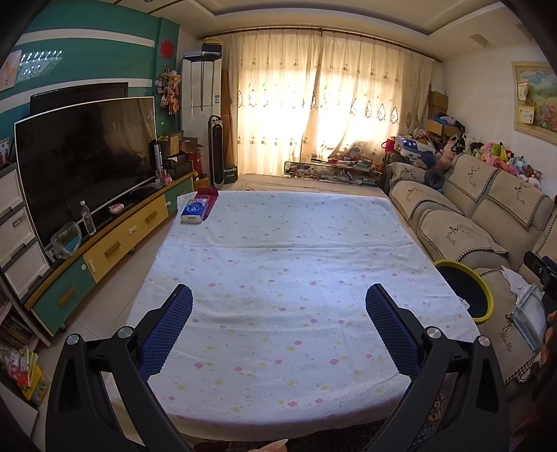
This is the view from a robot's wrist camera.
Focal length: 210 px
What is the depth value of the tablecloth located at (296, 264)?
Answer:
0.380 meters
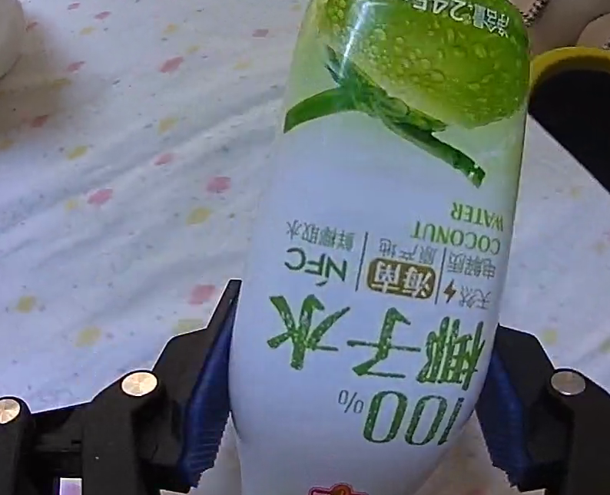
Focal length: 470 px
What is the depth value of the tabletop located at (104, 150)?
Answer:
0.184 meters
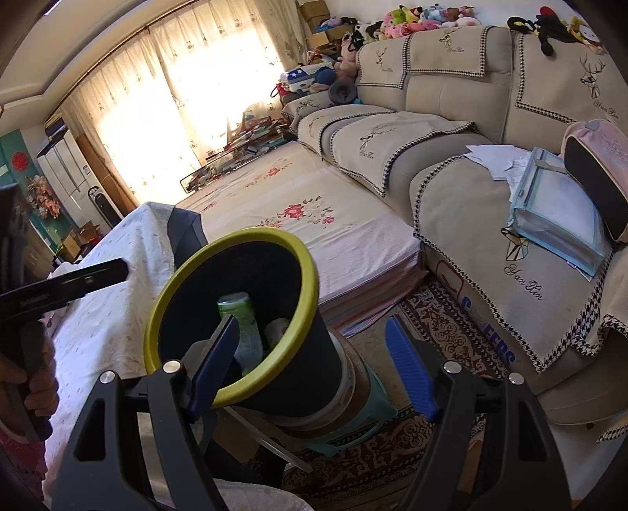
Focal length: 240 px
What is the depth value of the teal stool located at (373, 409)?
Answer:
0.456 meters
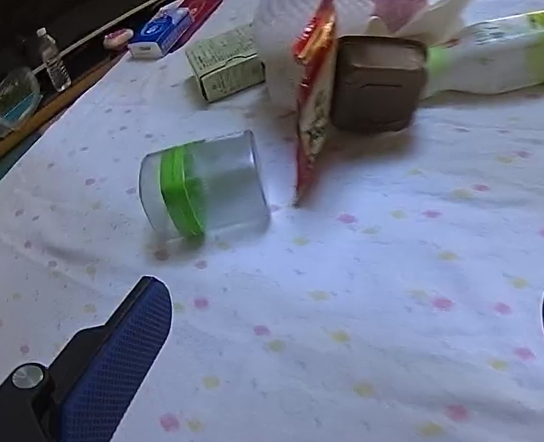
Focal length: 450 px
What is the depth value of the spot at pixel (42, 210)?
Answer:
0.347 meters
